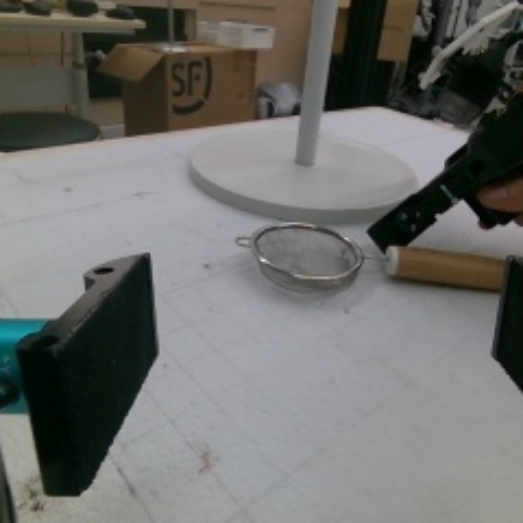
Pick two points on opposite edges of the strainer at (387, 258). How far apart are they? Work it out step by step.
Actual span: about 14.7 cm
Edges: (256, 258), (489, 258)
Apparent span = 489 - 256 = 233 px
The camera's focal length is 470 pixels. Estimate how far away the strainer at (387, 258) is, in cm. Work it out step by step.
Distance = focal length * actual span / apparent span = 470 * 14.7 / 233 = 29.7 cm
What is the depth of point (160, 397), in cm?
20.1
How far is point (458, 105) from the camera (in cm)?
30.3
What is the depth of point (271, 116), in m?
2.545
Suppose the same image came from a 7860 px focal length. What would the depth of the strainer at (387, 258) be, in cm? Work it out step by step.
Distance = focal length * actual span / apparent span = 7860 * 14.7 / 233 = 495.9 cm
